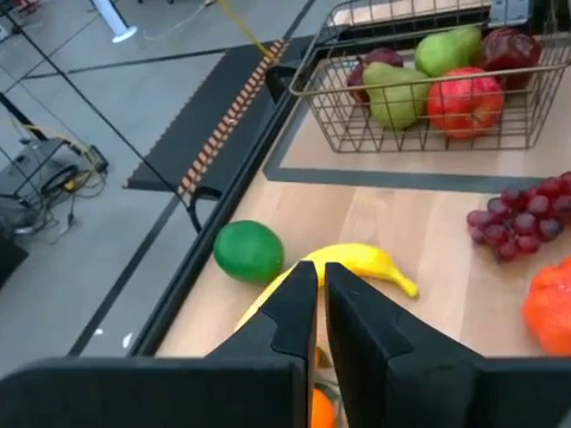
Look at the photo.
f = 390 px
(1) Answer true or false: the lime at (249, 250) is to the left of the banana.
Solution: true
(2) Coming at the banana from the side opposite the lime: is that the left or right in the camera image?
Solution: right
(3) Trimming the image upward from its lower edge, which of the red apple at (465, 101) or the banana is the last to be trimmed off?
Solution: the red apple
